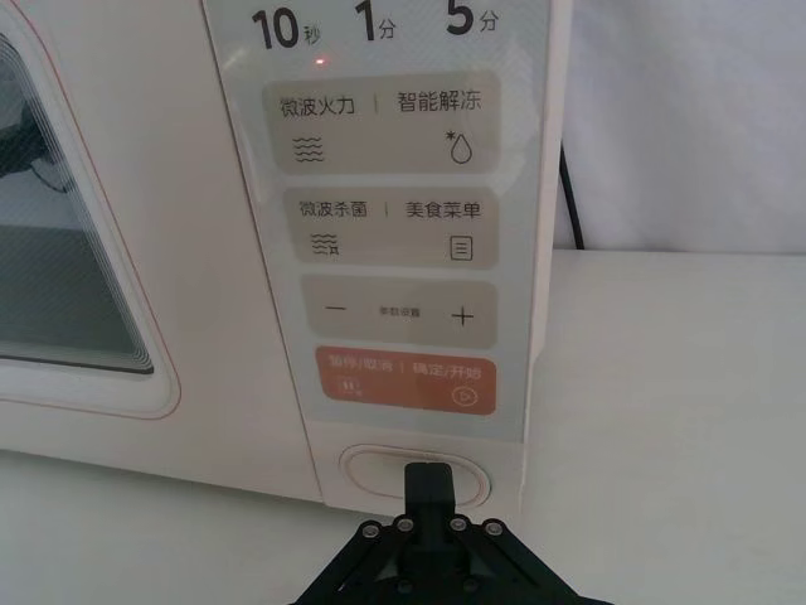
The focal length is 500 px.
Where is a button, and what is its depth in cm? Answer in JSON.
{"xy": [384, 309], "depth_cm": 14.4}
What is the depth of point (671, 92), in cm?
34.2
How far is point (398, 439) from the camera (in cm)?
17.1
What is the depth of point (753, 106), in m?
0.332
